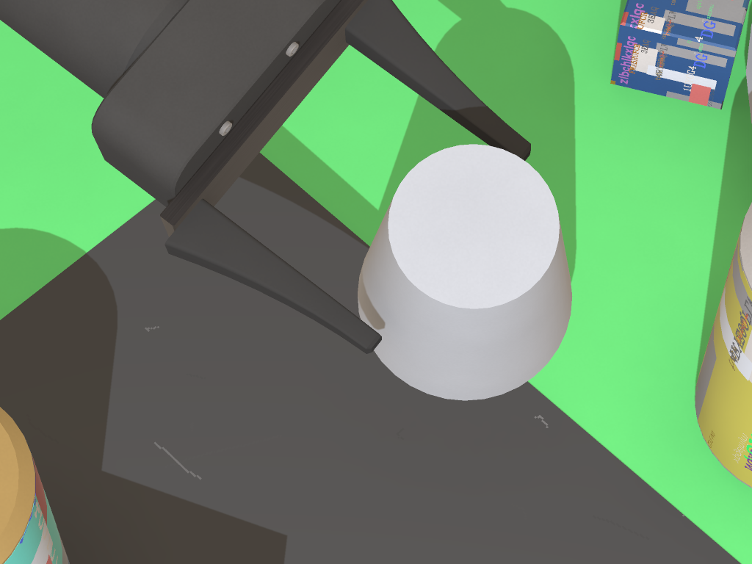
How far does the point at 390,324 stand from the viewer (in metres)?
0.626

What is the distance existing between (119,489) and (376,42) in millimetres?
178

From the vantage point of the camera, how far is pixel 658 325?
2.313 ft

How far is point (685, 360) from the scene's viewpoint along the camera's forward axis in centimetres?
69.7

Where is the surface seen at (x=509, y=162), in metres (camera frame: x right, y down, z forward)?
(0.040, -0.036, 0.589)

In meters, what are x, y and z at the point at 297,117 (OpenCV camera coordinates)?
(-0.030, -0.064, 0.754)

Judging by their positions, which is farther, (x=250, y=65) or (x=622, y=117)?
(x=622, y=117)

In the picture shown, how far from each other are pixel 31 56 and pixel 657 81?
0.247 meters

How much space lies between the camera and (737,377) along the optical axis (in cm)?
62.6

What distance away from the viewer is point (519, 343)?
0.618 metres

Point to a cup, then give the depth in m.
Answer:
(468, 275), 0.580 m

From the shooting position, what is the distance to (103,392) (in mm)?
691

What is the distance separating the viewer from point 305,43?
24.91 inches

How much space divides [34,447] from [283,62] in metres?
0.165

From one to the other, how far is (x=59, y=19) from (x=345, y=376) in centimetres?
16.4

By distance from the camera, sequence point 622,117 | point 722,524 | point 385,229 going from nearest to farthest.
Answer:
point 385,229, point 722,524, point 622,117

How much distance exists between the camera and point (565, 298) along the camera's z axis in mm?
638

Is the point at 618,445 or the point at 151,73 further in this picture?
the point at 618,445
